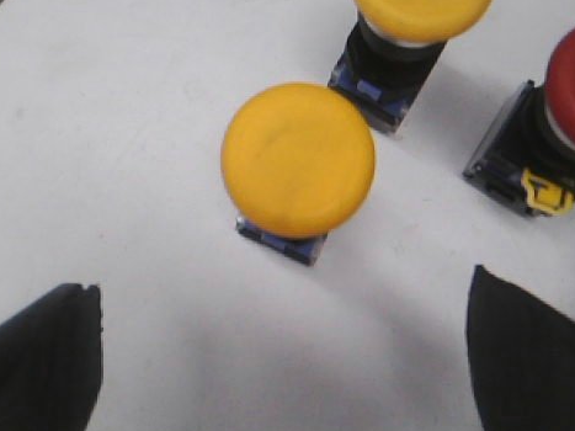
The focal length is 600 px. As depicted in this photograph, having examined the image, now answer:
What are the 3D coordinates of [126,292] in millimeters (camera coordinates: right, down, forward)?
(-56, 27, 213)

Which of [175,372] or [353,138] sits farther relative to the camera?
[175,372]

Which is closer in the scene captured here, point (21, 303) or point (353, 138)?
point (353, 138)

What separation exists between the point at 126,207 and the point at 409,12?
0.399 ft

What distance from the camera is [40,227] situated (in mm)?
217

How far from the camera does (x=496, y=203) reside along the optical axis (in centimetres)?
21.9

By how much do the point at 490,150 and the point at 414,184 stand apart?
0.04 m

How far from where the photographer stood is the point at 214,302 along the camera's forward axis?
213 mm

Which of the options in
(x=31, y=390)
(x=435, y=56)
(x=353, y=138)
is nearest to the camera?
(x=31, y=390)

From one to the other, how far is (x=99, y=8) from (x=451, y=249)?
16.1cm

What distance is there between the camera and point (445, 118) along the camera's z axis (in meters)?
0.22

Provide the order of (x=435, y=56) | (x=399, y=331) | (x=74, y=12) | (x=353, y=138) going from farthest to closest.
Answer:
(x=74, y=12) > (x=399, y=331) > (x=435, y=56) > (x=353, y=138)

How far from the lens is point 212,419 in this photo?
206 millimetres

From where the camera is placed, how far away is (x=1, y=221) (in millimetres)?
218

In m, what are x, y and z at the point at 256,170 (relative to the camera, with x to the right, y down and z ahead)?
(-0.007, -0.011, 0.145)

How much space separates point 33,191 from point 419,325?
0.14m

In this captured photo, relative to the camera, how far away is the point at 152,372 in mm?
209

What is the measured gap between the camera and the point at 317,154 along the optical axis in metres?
0.15

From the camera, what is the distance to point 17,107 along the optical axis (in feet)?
0.74

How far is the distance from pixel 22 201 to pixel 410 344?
0.480 feet

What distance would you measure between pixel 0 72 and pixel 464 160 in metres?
0.18

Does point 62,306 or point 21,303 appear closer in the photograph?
point 62,306

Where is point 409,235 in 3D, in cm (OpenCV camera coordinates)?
(4.4, 0.7, 21.6)
